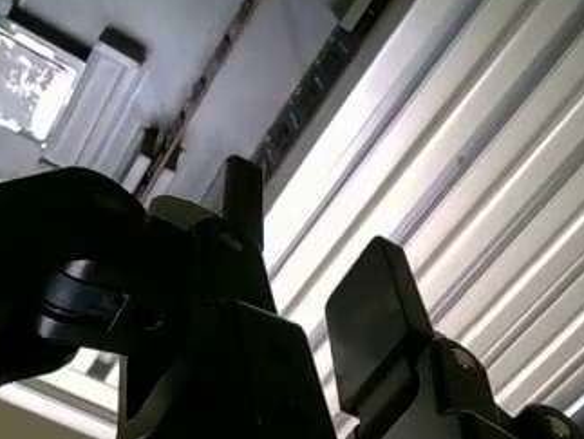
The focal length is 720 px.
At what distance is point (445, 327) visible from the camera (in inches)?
13.33

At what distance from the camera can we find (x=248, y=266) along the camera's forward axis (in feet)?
0.37

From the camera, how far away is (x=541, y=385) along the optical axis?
35.9 centimetres

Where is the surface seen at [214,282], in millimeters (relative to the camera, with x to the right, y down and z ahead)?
(-11, 9, 104)

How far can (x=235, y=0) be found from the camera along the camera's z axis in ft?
0.85

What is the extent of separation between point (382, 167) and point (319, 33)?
2.48 inches

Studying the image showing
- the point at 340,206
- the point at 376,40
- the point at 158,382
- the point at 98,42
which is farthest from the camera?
the point at 340,206

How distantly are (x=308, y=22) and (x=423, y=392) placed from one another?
181 millimetres

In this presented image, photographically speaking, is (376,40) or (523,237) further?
(523,237)

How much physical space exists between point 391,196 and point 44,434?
8.40 inches

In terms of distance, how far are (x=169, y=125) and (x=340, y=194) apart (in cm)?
7.7

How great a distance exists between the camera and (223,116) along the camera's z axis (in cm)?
27.7

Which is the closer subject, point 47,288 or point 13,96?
point 47,288

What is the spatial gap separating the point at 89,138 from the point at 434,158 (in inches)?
5.43

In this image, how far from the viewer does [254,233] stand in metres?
0.12

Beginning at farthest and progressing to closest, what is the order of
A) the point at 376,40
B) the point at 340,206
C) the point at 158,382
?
1. the point at 340,206
2. the point at 376,40
3. the point at 158,382

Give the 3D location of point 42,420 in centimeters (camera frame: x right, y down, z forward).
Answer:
(-12.7, 10.2, 35.2)

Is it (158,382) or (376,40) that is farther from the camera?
(376,40)

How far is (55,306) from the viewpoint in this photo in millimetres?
98

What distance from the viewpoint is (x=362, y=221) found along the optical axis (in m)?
0.31

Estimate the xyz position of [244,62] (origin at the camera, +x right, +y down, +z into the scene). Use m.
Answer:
(-0.018, -0.058, 0.268)

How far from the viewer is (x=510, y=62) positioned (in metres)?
0.28

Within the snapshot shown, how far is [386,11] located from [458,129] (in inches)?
2.85
